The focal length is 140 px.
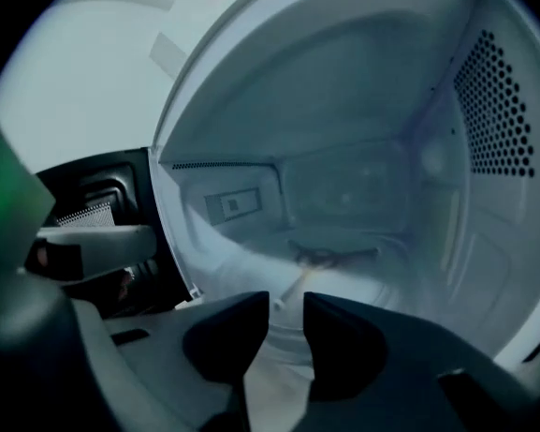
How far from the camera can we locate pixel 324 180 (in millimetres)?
292

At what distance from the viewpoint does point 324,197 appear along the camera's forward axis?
0.302 metres

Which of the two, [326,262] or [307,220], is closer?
[326,262]

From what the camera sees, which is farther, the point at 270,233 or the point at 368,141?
the point at 270,233

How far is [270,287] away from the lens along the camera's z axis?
0.521 feet

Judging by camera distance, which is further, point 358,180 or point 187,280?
point 358,180

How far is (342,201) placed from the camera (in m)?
0.275

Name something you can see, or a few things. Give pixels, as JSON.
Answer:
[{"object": "plate", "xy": [357, 278]}]

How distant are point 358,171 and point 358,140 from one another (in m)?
0.059

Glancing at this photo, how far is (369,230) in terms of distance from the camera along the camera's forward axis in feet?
0.800

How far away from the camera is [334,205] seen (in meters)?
0.290

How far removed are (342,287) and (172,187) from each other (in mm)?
248

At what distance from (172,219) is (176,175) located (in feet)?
0.199

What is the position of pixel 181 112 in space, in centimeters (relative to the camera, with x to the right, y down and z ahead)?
(-7.0, -7.9, 8.7)

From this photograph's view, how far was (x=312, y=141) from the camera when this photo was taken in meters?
0.238

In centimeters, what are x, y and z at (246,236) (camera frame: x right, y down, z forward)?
(-4.9, 4.3, 29.4)

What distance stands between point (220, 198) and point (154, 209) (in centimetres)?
11.5

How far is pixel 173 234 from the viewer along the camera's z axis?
18.1 cm
